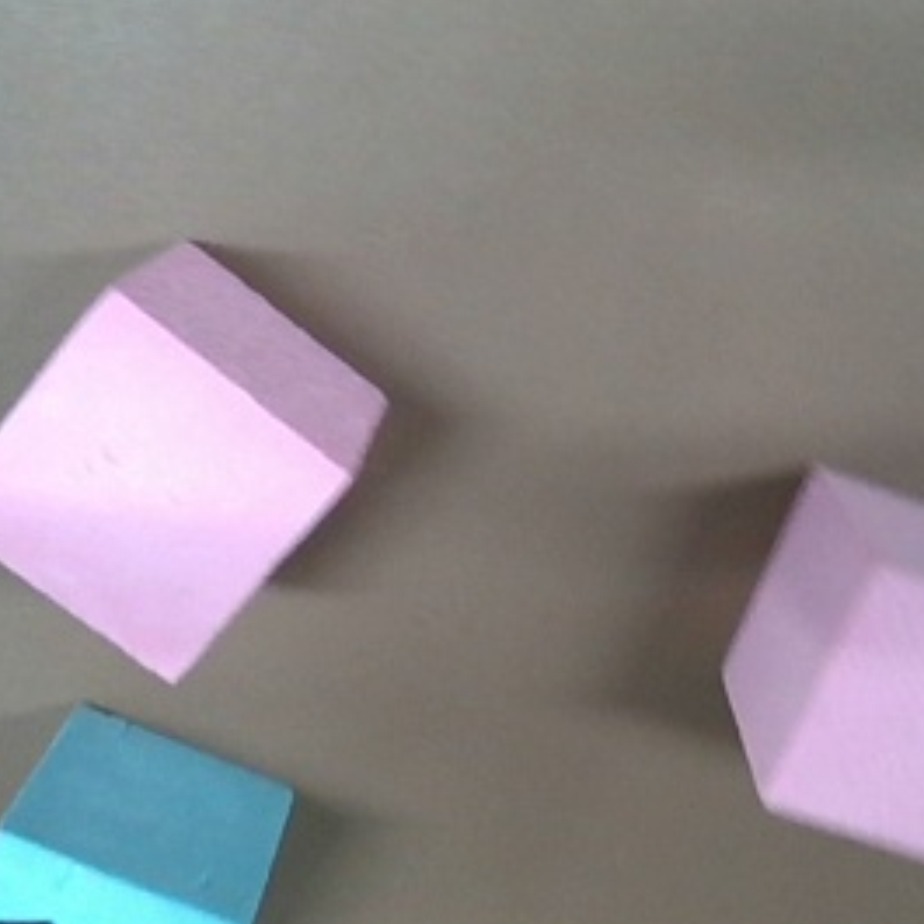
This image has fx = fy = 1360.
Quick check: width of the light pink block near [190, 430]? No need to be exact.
about 6 cm
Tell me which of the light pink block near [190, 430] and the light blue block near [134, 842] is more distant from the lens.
the light blue block
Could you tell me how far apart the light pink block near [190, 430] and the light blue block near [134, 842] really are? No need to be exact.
about 11 cm
